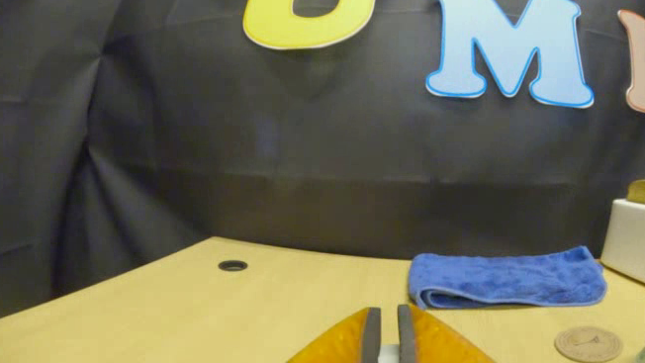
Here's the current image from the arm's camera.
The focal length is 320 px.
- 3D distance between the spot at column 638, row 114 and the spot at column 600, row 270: 483 millimeters
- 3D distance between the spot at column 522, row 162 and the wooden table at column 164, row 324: 732 millimeters
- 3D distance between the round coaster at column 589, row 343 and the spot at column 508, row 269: 248 millimeters
